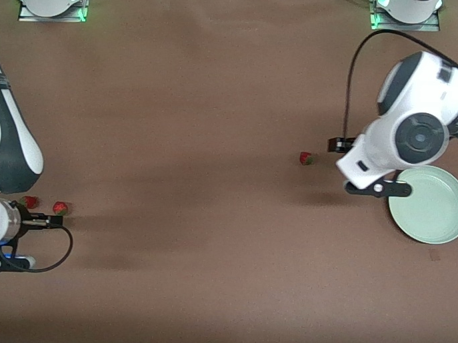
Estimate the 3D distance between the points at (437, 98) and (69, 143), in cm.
88.2
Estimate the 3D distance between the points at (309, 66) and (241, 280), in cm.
61.3
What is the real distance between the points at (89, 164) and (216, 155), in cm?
32.5
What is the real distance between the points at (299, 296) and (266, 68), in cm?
61.1
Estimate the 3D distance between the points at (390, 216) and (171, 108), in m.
0.62
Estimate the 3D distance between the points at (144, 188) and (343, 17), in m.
0.75
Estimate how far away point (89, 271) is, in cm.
102.9
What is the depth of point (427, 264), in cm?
103.2
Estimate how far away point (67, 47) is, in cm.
122.7
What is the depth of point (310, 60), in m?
1.21
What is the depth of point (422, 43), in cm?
123.1
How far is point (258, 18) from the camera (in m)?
1.25
